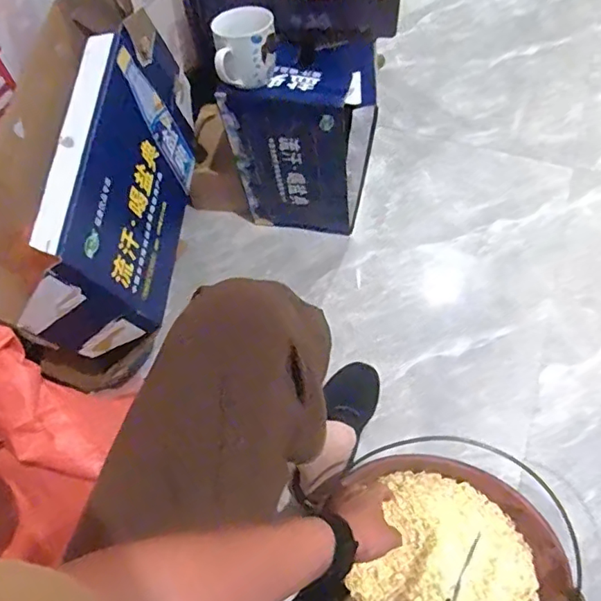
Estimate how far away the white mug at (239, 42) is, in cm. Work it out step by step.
Opposite edges: (243, 6), (242, 88)
Physical span ≈ 11.5 cm
Apparent span = √((243 − 242)² + (88 − 6)²) = 82 px
Focal length ≈ 520 px
Depth = focal length × physical span / apparent span = 520 × 11.5 / 82 = 72.9 cm
